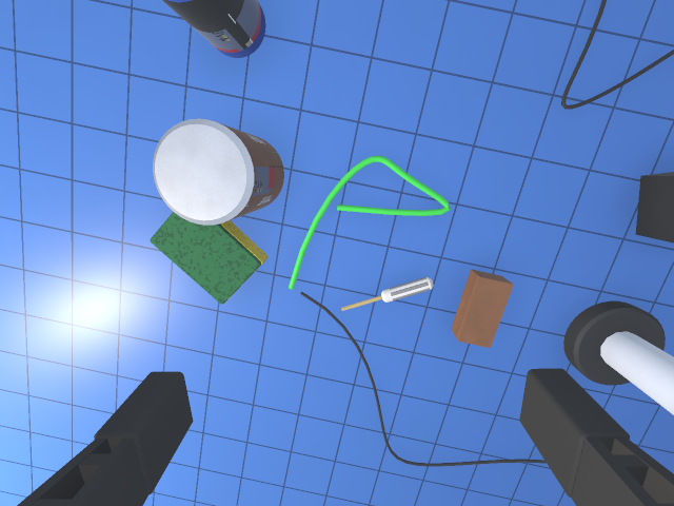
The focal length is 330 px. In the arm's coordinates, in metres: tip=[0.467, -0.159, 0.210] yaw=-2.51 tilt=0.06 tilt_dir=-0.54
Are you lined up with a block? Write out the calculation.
Block: pixel (481, 308)
Spot straight below the gripper: (355, 226)
Offset right in the image ≈ 0.126 m
Offset up in the image ≈ -0.082 m
Image right, in the arm's axes = (cos(yaw), sin(yaw)) = (cos(-2.51), sin(-2.51)) = (-0.807, -0.590)
Image up, in the arm's axes = (-sin(yaw), cos(yaw)) = (0.590, -0.807)
Move = offset right · image right + offset up · image up = 0.126 · (-0.807, -0.590) + (-0.082) · (0.590, -0.807) = (-0.150, -0.008) m
New position = tip + move = (0.467, -0.159) + (-0.150, -0.008) = (0.317, -0.167) m
Length of the move = √((-0.150)² + (-0.008)²) = 0.150 m
Lined up (within 0.02 m)? 0.150 ≥ 0.02, so no
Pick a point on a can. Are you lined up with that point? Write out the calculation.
Can: pixel (215, 172)
Spot straight below the gripper: (355, 226)
Offset right in the image ≈ -0.096 m
Offset up in the image ≈ 0.058 m
Image right, in the arm's axes = (cos(yaw), sin(yaw)) = (cos(-2.51), sin(-2.51)) = (-0.807, -0.590)
Image up, in the arm's axes = (-sin(yaw), cos(yaw)) = (0.590, -0.807)
Move = offset right · image right + offset up · image up = -0.096 · (-0.807, -0.590) + 0.058 · (0.590, -0.807) = (0.112, 0.010) m
New position = tip + move = (0.467, -0.159) + (0.112, 0.010) = (0.579, -0.149) m
Length of the move = √(0.112² + 0.010²) = 0.112 m
Lined up (within 0.02 m)? 0.112 ≥ 0.02, so no
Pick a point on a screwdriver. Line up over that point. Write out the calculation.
Screwdriver: pixel (398, 292)
Spot straight below the gripper: (355, 226)
Offset right in the image ≈ 0.044 m
Offset up in the image ≈ -0.069 m
Image right, in the arm's axes = (cos(yaw), sin(yaw)) = (cos(-2.51), sin(-2.51)) = (-0.807, -0.590)
Image up, in the arm's axes = (-sin(yaw), cos(yaw)) = (0.590, -0.807)
Move = offset right · image right + offset up · image up = 0.044 · (-0.807, -0.590) + (-0.069) · (0.590, -0.807) = (-0.076, 0.030) m
New position = tip + move = (0.467, -0.159) + (-0.076, 0.030) = (0.391, -0.129) m
Length of the move = √((-0.076)² + 0.030²) = 0.082 m
Lined up to begin with (within 0.02 m)? 0.082 ≥ 0.02, so no
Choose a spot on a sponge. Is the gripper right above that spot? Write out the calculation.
Sponge: pixel (210, 254)
Spot straight below the gripper: (355, 226)
Offset right in the image ≈ -0.144 m
Offset up in the image ≈ -0.020 m
Image right, in the arm's axes = (cos(yaw), sin(yaw)) = (cos(-2.51), sin(-2.51)) = (-0.807, -0.590)
Image up, in the arm's axes = (-sin(yaw), cos(yaw)) = (0.590, -0.807)
Move = offset right · image right + offset up · image up = -0.144 · (-0.807, -0.590) + (-0.020) · (0.590, -0.807) = (0.104, 0.101) m
New position = tip + move = (0.467, -0.159) + (0.104, 0.101) = (0.571, -0.058) m
Length of the move = √(0.104² + 0.101²) = 0.145 m
Lined up (within 0.02 m)? 0.145 ≥ 0.02, so no
